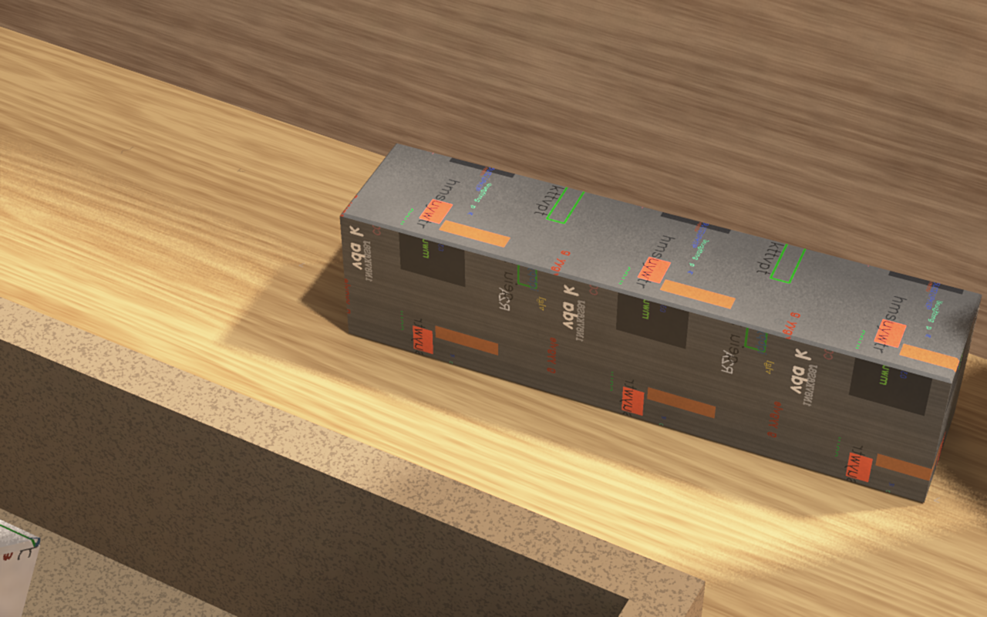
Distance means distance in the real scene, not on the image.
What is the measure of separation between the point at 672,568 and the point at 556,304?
5.40 inches

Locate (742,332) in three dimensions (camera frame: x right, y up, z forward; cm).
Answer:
(6.8, -0.7, 49.7)

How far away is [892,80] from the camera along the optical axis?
0.63 metres

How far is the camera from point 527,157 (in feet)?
2.42

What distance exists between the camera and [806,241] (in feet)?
2.27

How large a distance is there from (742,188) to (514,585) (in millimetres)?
318

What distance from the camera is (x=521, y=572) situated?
1.323 feet

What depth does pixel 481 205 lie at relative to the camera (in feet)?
1.75

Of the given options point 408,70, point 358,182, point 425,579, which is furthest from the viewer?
point 408,70

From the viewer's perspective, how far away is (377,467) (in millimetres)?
419

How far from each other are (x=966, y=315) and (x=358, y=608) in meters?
0.18

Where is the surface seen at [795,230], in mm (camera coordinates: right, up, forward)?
(115, 30, 692)

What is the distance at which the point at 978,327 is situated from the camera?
26.65 inches

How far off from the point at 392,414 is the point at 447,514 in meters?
0.13

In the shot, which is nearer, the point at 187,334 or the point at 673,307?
the point at 673,307

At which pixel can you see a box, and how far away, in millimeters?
(660, 317), 505 millimeters

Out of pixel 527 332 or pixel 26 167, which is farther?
pixel 26 167

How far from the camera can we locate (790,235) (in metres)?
0.69
